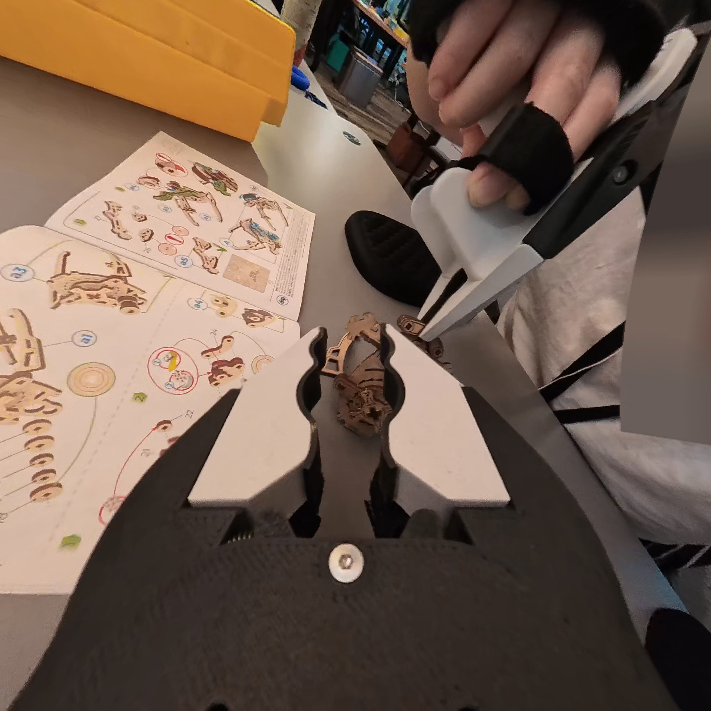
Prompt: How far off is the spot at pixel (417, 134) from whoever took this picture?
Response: 269.5 centimeters.

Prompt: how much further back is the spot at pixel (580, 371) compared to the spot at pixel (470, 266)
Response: 16.6 centimeters.

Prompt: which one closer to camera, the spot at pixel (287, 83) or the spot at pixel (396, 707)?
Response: The spot at pixel (396, 707).

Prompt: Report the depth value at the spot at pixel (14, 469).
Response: 10.2 centimeters.

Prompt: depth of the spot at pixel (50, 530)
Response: 10.0 centimeters.

